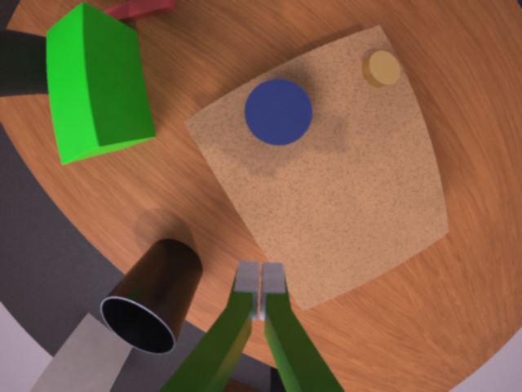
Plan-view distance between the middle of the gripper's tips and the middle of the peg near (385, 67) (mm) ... 145
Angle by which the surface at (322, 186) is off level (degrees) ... 0
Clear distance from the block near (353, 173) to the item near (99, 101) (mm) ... 53
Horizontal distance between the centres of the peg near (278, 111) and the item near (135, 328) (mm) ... 213
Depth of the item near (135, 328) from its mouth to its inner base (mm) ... 104
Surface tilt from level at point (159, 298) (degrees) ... 89
